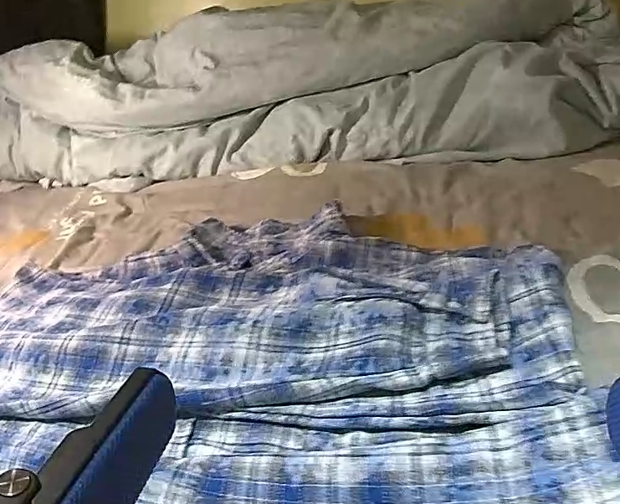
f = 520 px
### What's the camera depth reading for the crumpled grey duvet at pixel (308,77)? Round it. Spell it out.
Seventy-eight centimetres

### how far is the crumpled grey duvet at pixel (308,77) from the spot at pixel (160,330) in real life
Round it. Spell it out.
Fifty-two centimetres

### Is the gap between the camera and the spot at pixel (239,56) smaller than 180 centimetres? True or false?
True

### What distance separates the spot at pixel (557,483) from the camera? Round it. Spell it out.
Twenty-one centimetres

### Could you check if the spot at pixel (150,136) is closer to the camera than 38 centimetres? True or false?
False

